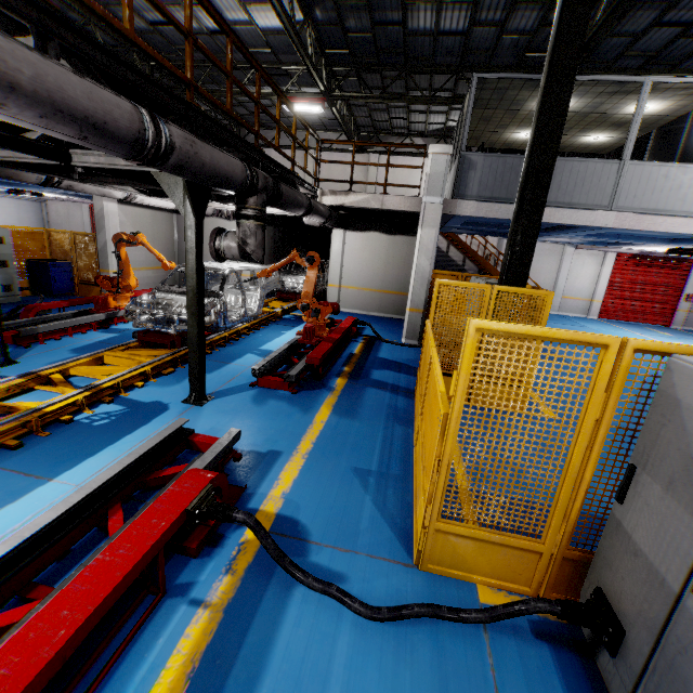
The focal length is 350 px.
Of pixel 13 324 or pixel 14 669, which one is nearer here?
pixel 14 669

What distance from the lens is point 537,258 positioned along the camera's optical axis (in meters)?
20.2

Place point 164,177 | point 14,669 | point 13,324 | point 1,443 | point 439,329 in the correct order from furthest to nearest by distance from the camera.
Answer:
point 13,324
point 439,329
point 164,177
point 1,443
point 14,669

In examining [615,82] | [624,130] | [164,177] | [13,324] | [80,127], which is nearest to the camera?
[80,127]

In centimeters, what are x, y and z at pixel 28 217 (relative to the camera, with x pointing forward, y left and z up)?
(2441, 2239, 911)

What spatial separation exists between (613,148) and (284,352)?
14.6 metres

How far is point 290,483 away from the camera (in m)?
3.96

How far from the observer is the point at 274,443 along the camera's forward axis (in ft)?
15.4

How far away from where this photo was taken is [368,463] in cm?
446

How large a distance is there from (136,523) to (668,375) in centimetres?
367

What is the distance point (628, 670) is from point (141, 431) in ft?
17.2

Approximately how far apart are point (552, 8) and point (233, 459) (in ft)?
43.6

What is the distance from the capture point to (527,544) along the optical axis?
2.77m

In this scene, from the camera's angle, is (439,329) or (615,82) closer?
(439,329)

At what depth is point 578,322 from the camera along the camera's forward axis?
18422mm

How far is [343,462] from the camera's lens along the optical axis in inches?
174

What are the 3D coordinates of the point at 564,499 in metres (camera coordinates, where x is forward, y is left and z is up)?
(2.62, -1.65, -1.16)

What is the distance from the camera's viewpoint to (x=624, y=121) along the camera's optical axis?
10.6 meters

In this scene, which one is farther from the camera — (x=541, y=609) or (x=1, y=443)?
(x=1, y=443)

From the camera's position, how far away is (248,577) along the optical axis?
2814mm

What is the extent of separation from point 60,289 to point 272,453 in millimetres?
12015

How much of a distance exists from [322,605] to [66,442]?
3.74 metres

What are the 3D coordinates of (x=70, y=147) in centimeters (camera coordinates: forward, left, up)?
(501, 399, 287)
